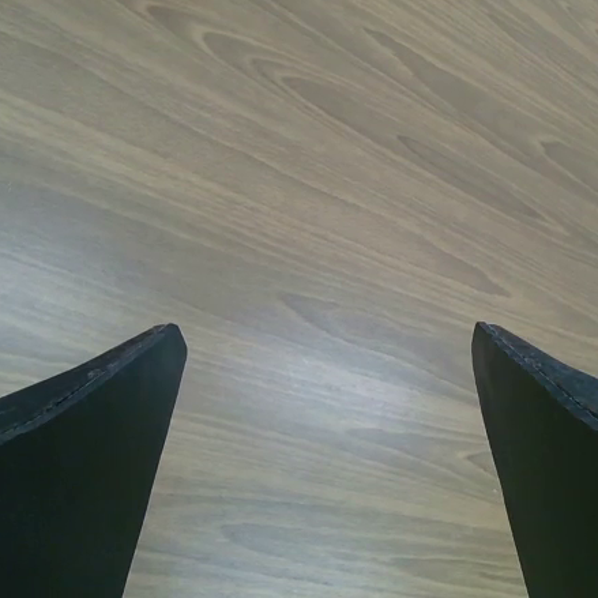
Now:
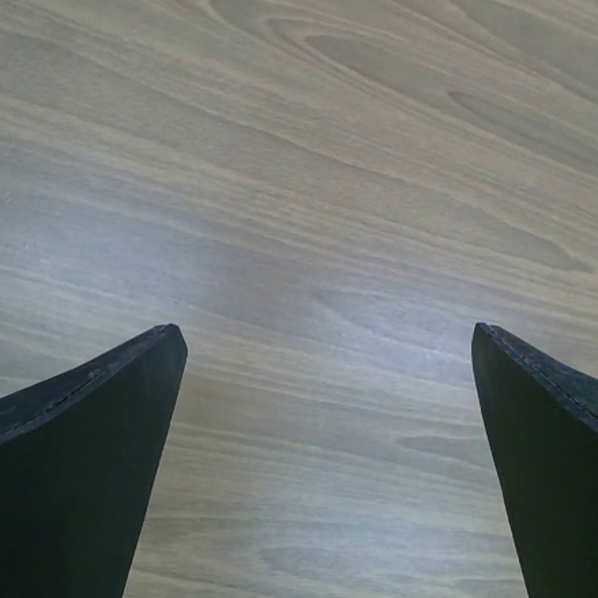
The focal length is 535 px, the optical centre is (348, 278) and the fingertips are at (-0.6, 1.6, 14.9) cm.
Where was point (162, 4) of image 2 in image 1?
[162, 34]
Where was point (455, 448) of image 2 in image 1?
[394, 440]
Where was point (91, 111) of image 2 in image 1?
[93, 118]
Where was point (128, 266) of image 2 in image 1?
[117, 258]
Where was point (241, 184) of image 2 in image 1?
[222, 196]
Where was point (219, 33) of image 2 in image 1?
[210, 65]
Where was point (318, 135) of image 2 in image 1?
[289, 160]
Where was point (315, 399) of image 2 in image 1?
[277, 390]
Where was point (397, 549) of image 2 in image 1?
[344, 529]
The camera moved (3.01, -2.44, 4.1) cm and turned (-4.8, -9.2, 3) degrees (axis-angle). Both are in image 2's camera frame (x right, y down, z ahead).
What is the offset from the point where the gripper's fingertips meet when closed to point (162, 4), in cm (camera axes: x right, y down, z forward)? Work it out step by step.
Match in image 1: (162, 34)
Lens distortion: small
With the camera's turn undone = (162, 34) rotated by (4.8, 9.2, -3) degrees = (235, -2)
Shift in x = 235 - 162 = 73 px
Pixels from centre = 235 - 348 = -113 px
Depth = (focal length * move right - pixels from centre * move ahead) / shift = (535 * 3.01 - (-113) * 4.1) / 73 = (1610.35 - (-463.3)) / 73 = 2073.65 / 73 = 28.4 cm
Right of the camera ~ -10.0 cm
Down from the camera ~ -14.7 cm
Offset = (right, down, depth) - fingertips = (-10.0, -14.7, 28.4) - (-0.6, 1.6, 14.9) = (-9.4, -16.3, 13.5) cm
Is that point where the fingertips would close? no
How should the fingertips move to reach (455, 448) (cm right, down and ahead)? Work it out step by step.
Match in image 1: (394, 440)
Lens distortion: small
With the camera's turn undone = (394, 440) rotated by (4.8, 9.2, -3) degrees = (488, 391)
Shift in y = 391 - 448 = -57 px
Pixels from centre = 391 - 278 = 113 px
Depth = (focal length * move down - pixels from centre * move ahead) / shift = (535 * (-2.44) - 113 * 4.1) / (-57) = (-1305.4 - 463.3) / (-57) = -1768.7 / (-57) = 31.0 cm
Right of the camera = (x - centre x) * depth / focal length = (455 - 348) * 31.0 / 535 = 6.2 cm
Down from the camera = (y - centre y) * depth / focal length = (448 - 278) * 31.0 / 535 = 9.9 cm
Offset = (right, down, depth) - fingertips = (6.2, 9.9, 31.0) - (-0.6, 1.6, 14.9) = (6.8, 8.3, 16.1) cm
Is that point where the fingertips would close? no
